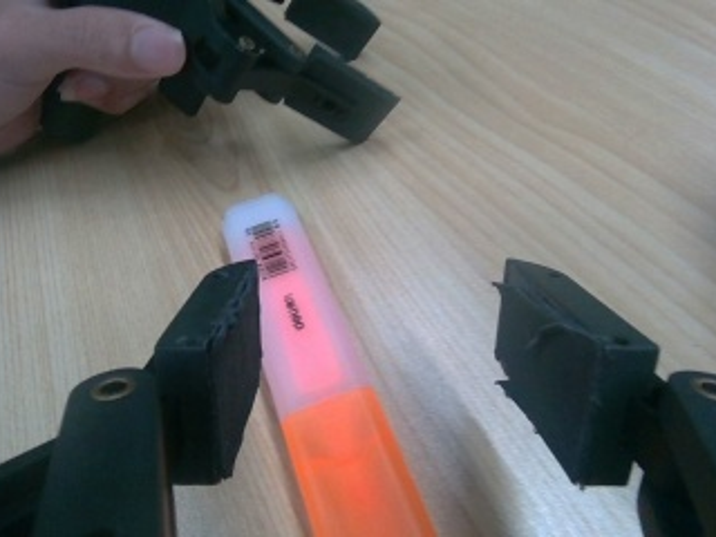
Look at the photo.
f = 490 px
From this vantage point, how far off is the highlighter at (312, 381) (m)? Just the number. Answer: 0.12
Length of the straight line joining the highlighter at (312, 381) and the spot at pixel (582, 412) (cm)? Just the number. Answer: 7
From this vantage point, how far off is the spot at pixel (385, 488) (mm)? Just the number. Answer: 106
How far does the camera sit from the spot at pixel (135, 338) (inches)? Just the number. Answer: 6
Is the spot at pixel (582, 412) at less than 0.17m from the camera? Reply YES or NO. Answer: YES
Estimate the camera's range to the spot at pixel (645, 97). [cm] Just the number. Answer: 20
